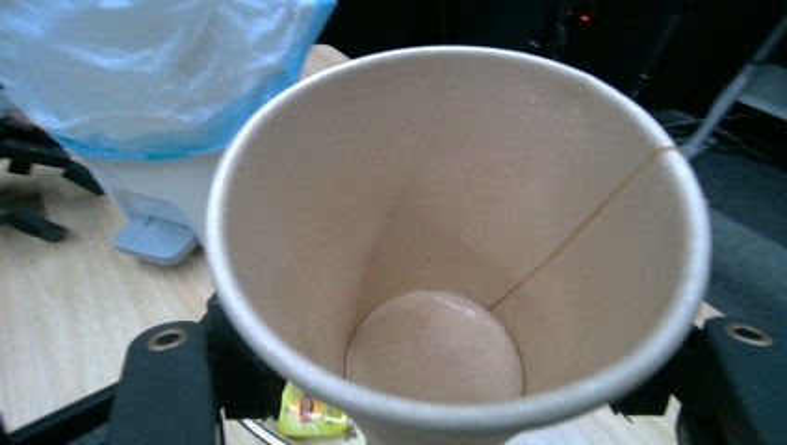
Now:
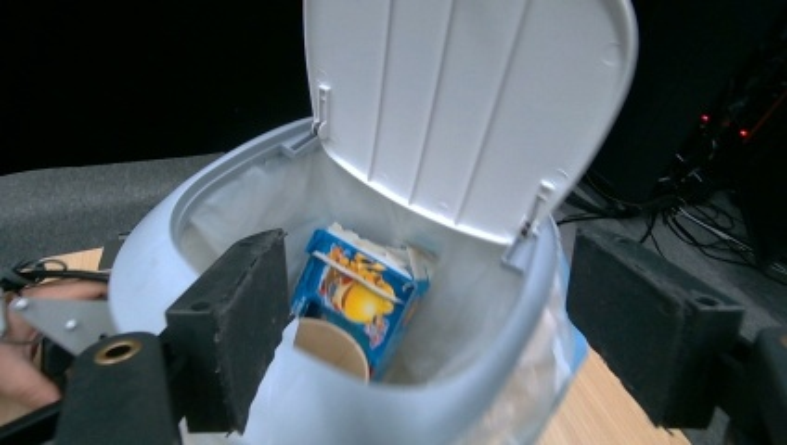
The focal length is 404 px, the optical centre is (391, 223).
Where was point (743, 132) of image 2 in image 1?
[584, 17]
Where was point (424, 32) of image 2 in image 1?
out of view
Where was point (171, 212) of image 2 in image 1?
out of view
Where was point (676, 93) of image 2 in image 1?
out of view
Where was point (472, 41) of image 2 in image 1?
out of view
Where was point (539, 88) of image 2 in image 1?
out of view
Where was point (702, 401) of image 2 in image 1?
on the gripper
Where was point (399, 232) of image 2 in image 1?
out of view
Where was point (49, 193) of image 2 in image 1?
out of view
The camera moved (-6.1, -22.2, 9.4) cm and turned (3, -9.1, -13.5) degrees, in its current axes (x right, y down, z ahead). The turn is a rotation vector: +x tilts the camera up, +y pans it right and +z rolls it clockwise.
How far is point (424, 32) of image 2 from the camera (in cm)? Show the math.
Match in image 1: out of view, so can't triangulate
Depth by eye ≈ 19.3 cm
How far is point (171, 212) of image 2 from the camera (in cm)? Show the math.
Match in image 1: out of view, so can't triangulate
Depth by eye ≈ 19.4 cm
